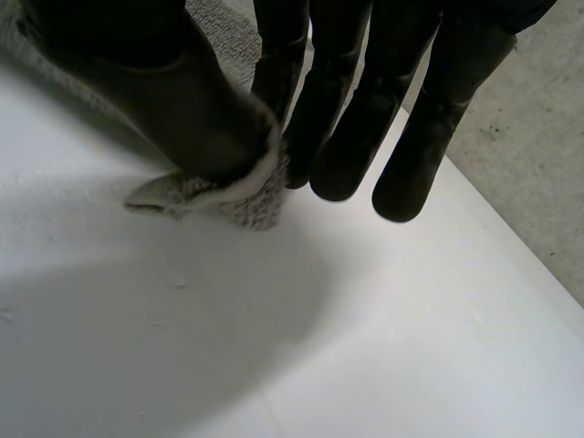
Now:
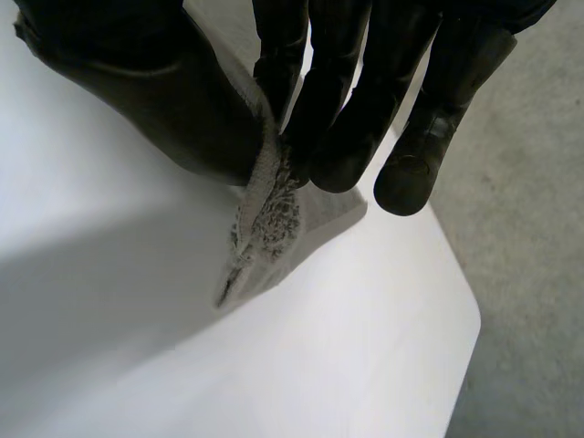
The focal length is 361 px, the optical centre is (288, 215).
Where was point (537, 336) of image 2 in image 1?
out of view
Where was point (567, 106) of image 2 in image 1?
out of view
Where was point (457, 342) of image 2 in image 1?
out of view
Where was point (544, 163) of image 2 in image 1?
out of view
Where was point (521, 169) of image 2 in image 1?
out of view
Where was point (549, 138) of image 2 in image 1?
out of view
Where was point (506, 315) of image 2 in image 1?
out of view
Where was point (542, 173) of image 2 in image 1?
out of view
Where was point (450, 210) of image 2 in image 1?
[582, 274]
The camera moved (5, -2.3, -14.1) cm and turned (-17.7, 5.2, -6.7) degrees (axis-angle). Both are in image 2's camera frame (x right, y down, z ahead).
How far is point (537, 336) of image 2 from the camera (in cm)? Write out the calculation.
Same point in image 1: out of view, so can't triangulate
Estimated depth ≈ 63.5 cm
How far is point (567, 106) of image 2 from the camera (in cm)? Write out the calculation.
Same point in image 1: out of view, so can't triangulate
Estimated depth ≈ 53.1 cm
